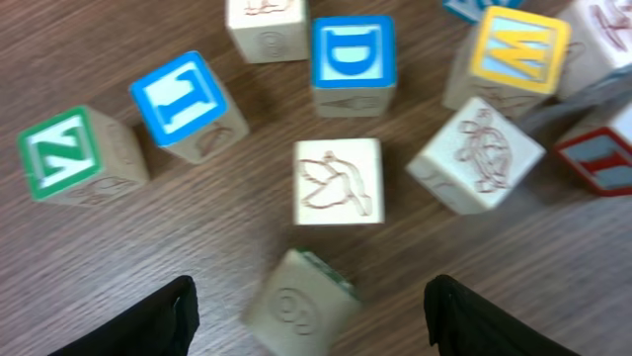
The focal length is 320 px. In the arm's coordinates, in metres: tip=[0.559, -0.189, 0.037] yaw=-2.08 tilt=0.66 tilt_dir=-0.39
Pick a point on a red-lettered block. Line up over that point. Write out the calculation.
Red-lettered block: at (593, 147)
Going straight down, the gripper lands at: (317, 287)
Gap right in the picture ≈ 0.102 m
Gap up in the picture ≈ 0.050 m
Picture right, in the arm's axes = (cos(yaw), sin(yaw)) = (cos(-2.08), sin(-2.08)) = (-0.487, -0.873)
Picture up, in the arm's axes = (-sin(yaw), cos(yaw)) = (0.873, -0.487)
Move = gap right × picture right + gap up × picture up = 0.102 × (-0.487, -0.873) + 0.050 × (0.873, -0.487) = (-0.006, -0.113) m
Target = tip + move = (0.559, -0.189) + (-0.006, -0.113) = (0.553, -0.302) m
Distance to move = √((-0.006)² + (-0.113)²) = 0.113 m
Lined up before the move (within 0.02 m)? 0.113 ≥ 0.02, so no
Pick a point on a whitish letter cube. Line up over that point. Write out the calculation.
Whitish letter cube: at (196, 123)
Going straight down, the gripper lands at: (317, 287)
Gap right in the picture ≈ -0.046 m
Gap up in the picture ≈ 0.058 m
Picture right, in the arm's axes = (cos(yaw), sin(yaw)) = (cos(-2.08), sin(-2.08)) = (-0.487, -0.873)
Picture up, in the arm's axes = (-sin(yaw), cos(yaw)) = (0.873, -0.487)
Move = gap right × picture right + gap up × picture up = -0.046 × (-0.487, -0.873) + 0.058 × (0.873, -0.487) = (0.073, 0.012) m
Target = tip + move = (0.559, -0.189) + (0.073, 0.012) = (0.632, -0.177) m
Distance to move = √(0.073² + 0.012²) = 0.074 m
Lined up before the move (within 0.02 m)? 0.074 ≥ 0.02, so no
